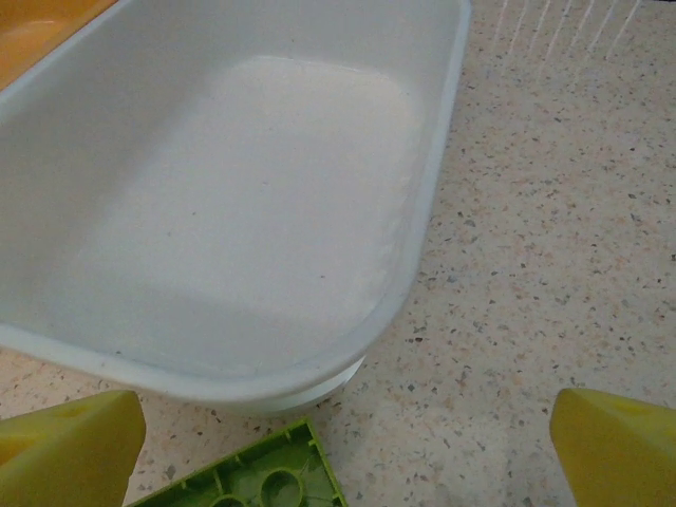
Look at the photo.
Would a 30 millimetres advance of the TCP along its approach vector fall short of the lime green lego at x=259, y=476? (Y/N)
N

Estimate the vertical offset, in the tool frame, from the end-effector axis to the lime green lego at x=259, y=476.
47 millimetres down

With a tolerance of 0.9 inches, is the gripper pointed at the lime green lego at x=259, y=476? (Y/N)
N

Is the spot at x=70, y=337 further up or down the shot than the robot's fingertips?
up

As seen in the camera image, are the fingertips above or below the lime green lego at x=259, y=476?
above

